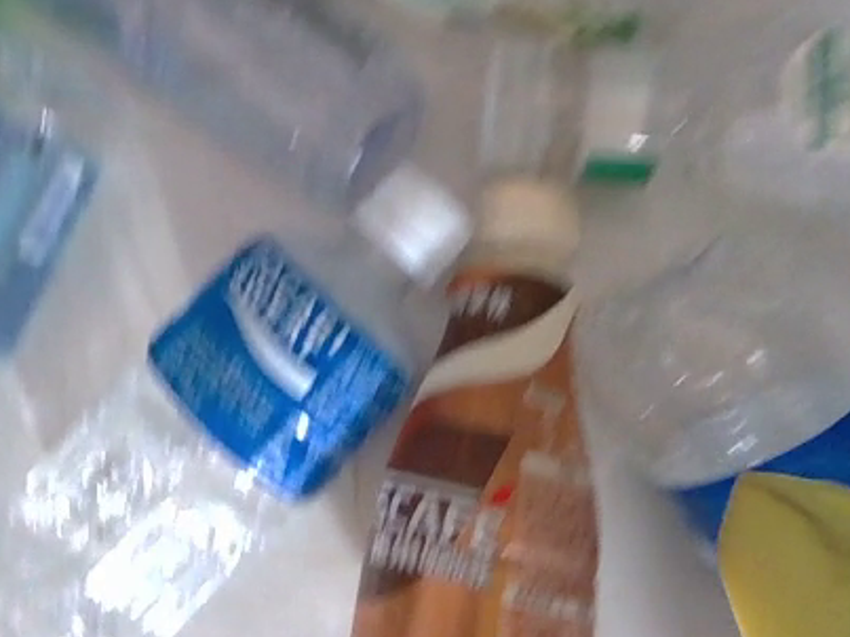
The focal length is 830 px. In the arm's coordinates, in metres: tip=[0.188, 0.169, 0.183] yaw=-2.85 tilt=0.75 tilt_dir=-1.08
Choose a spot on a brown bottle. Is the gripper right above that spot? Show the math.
Brown bottle: at (498, 553)
Where the gripper would land: (401, 473)
Gap right in the picture ~ 0.023 m
Gap up in the picture ~ -0.017 m
Picture right, in the arm's axes = (cos(yaw), sin(yaw)) = (cos(-2.85), sin(-2.85)) = (-0.958, -0.287)
Picture up, in the arm's axes = (-sin(yaw), cos(yaw)) = (0.287, -0.958)
Move = gap right * picture right + gap up * picture up = 0.023 * (-0.958, -0.287) + (-0.017) * (0.287, -0.958) = (-0.027, 0.010) m
Goal = tip + move = (0.188, 0.169) + (-0.027, 0.010) = (0.161, 0.179) m
Length of the move = sqrt((-0.027)**2 + 0.010**2) = 0.029 m
Lined up (within 0.02 m)? 0.029 >= 0.02, so no
